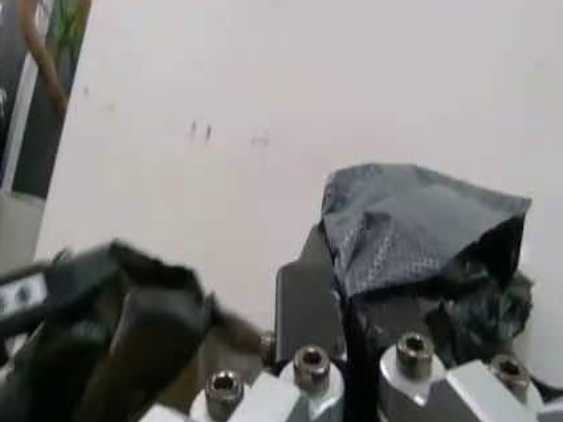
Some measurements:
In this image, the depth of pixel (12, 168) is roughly 1221 mm.
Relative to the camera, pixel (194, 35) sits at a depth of 716 mm.
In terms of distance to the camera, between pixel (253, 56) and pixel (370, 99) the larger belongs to pixel (253, 56).
